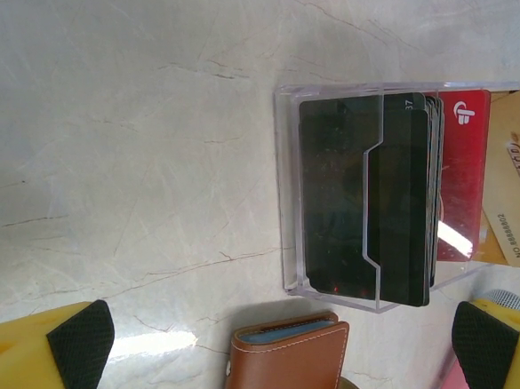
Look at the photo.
<question>Along the approach axis only, how far from the fingertips to the red credit card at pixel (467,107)? Round it.</question>
<answer>~4 inches.</answer>
<question>how far should the hand go to the side and up or down to be in front of the card holder at pixel (283,361)
Round it.</question>
<answer>0 inches right / 3 inches down.</answer>
<question>How far does the red credit card sit to either side of the jaws? Round it.</question>
<answer>3 inches right.</answer>
<question>What's the approach distance from the fingertips to the card holder at pixel (283,361)? Round it.</question>
<answer>~2 inches.</answer>
